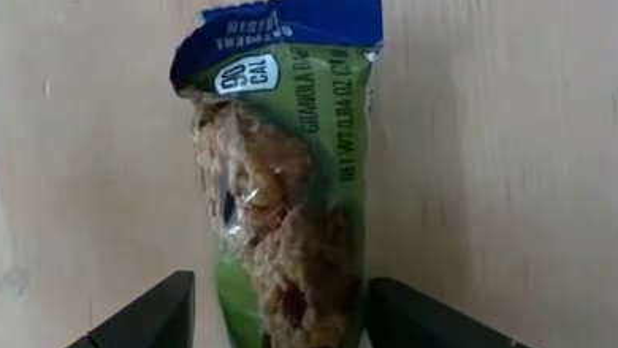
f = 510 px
Prompt: What is the true 3D distance from the surface at x=270, y=117 to the surface at x=449, y=276? Give it in metres.
Response: 0.053 meters

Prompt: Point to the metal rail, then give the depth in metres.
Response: no metal rail in this image

Prompt: Checking: how far is the granola bar @ x=284, y=223 from my camera right now? Give it in metres.
Response: 0.083 meters

Prompt: i need the depth for the surface at x=400, y=253
Give it in metres.
Response: 0.109 meters

